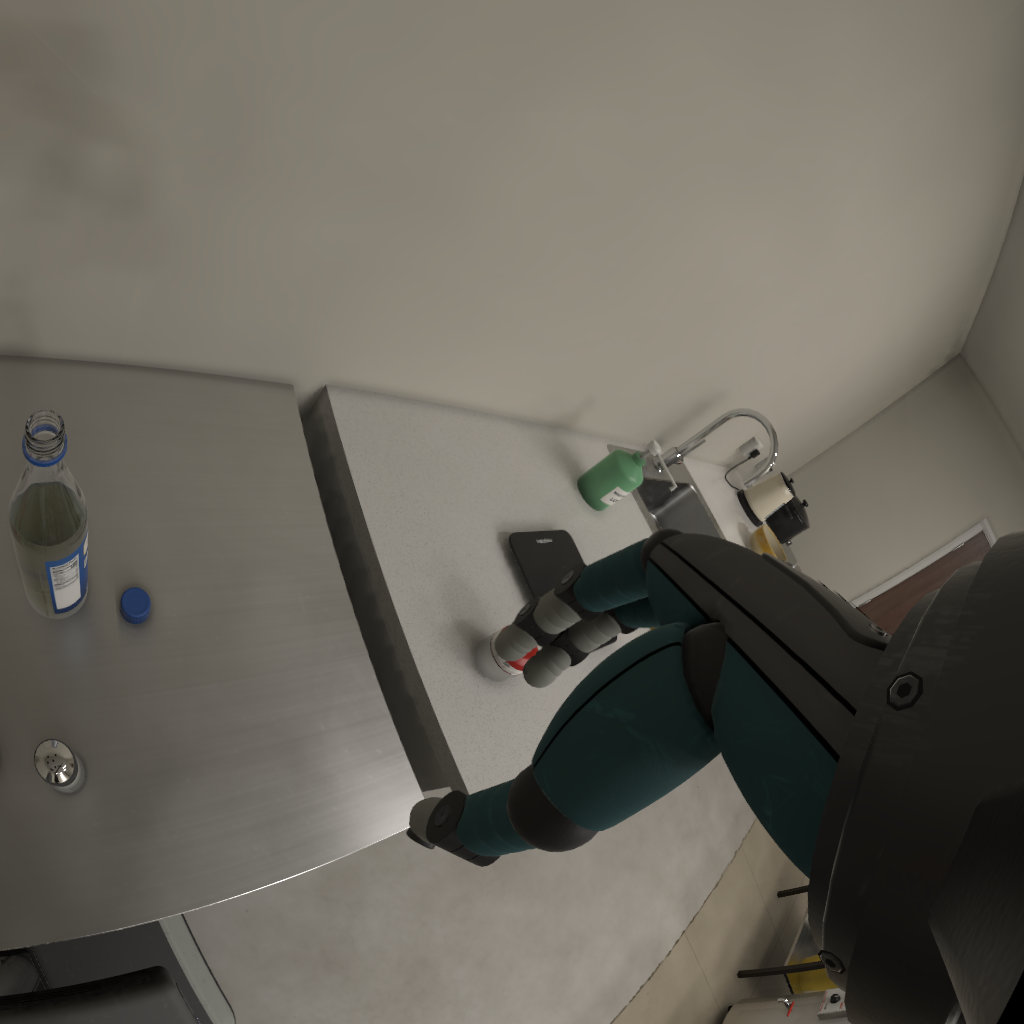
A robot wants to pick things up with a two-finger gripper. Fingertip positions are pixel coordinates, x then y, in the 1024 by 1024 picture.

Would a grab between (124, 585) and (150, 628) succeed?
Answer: Yes

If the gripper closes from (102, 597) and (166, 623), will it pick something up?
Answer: No

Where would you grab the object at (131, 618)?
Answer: [[130, 574], [139, 642]]

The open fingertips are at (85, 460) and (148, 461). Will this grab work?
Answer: No

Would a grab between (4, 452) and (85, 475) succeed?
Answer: Yes

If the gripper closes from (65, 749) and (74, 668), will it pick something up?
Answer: No

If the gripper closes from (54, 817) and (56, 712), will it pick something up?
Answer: Yes

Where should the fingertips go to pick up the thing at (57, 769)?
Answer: [[39, 791], [76, 737]]

